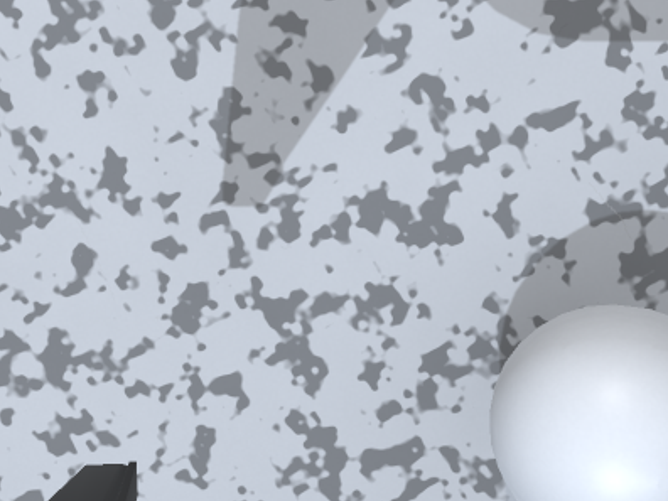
how far away is the ball at (621,430) from the camera in this shot
A) 24.2 cm
B) 9.1 cm
C) 14.8 cm

C)

What distance is the spot at (307,102) from the camera at?
A) 72.9 cm
B) 35.7 cm
C) 8.6 cm
D) 17.5 cm

D)

Does the spot at (34,9) sit beyond the 10 cm mark from the camera?
A) No
B) Yes

B)

Please determine how far apart the spot at (34,9) and the ball at (621,430) are.
A) 20.5 cm
B) 12.3 cm
C) 7.4 cm

B)

i need the depth for the spot at (454,392)
A) 35.5 cm
B) 18.9 cm

B)

